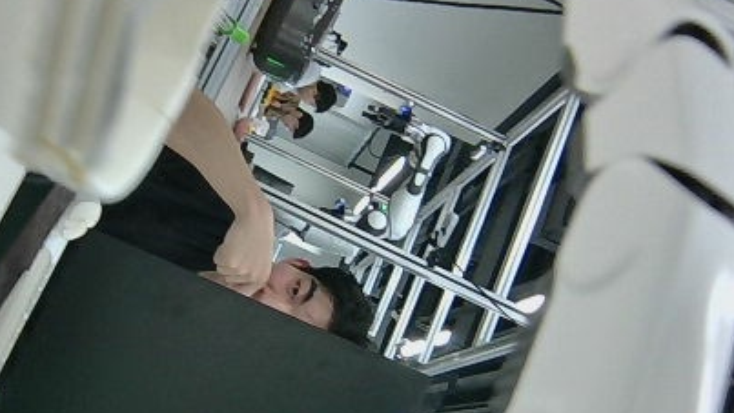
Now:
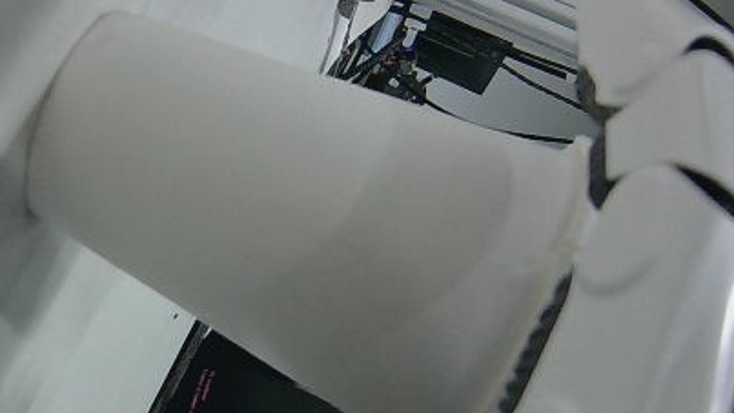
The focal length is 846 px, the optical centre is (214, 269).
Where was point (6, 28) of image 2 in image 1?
out of view
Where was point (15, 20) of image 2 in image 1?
out of view
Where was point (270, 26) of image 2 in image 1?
out of view
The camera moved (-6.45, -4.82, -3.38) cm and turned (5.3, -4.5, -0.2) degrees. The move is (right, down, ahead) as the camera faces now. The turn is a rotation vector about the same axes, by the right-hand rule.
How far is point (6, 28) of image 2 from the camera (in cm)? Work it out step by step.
Match in image 1: out of view, so can't triangulate
Estimated depth ≈ 14.4 cm
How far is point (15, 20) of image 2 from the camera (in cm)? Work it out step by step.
Match in image 1: out of view, so can't triangulate
Estimated depth ≈ 14.6 cm
